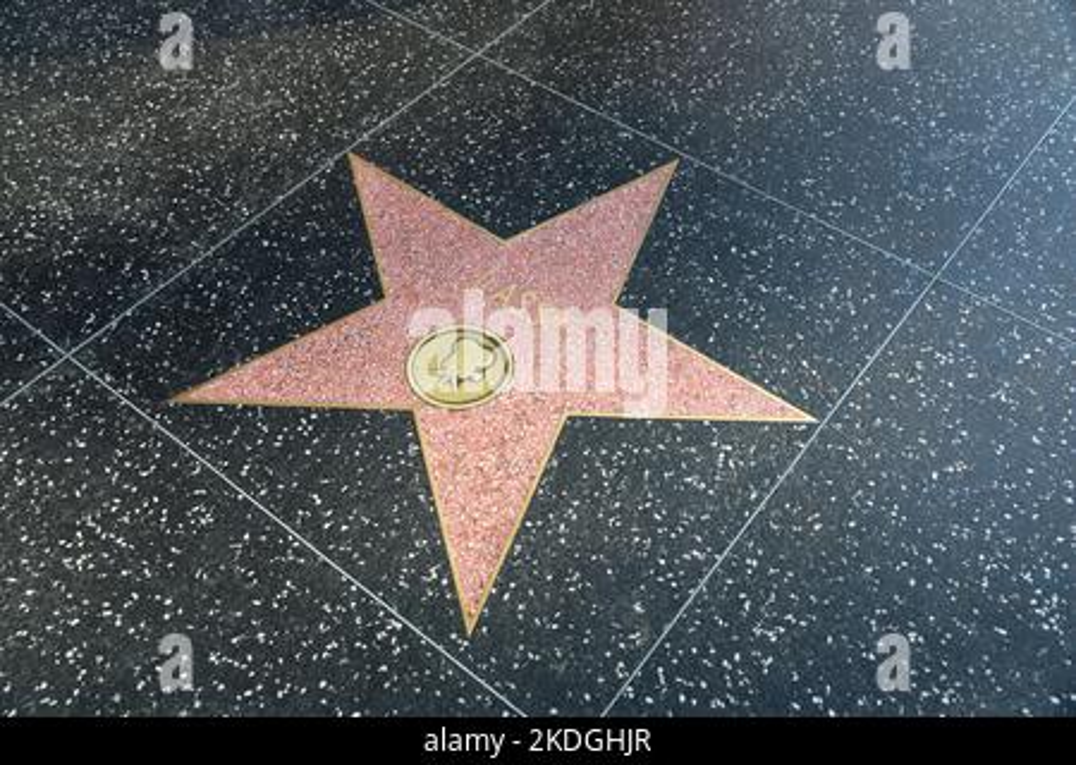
(1) Is the surface at (668, 39) nearer the camera than the pink terrazzo star is? Return JSON.
Solution: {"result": false}
(2) Is the surface at (214, 622) nearer the camera than the surface at (355, 137) is? Return JSON.
Solution: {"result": true}
(3) Estimate how far the brass emblem circle near (460, 366) lies from the pink terrazzo star near (527, 409) in the physical scene. Report lengths in m. Return JSON.
Solution: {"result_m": 0.12}
(4) please estimate depth for the brass emblem circle
Report lengths in m. Return JSON.
Solution: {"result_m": 2.14}
(5) What's the distance to the surface at (974, 390) from the camera position in m? Return JSON.
Solution: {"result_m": 2.14}
(6) What's the spatial distance between the surface at (974, 390) and the surface at (668, 39) in m? Return JSON.
Solution: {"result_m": 0.88}
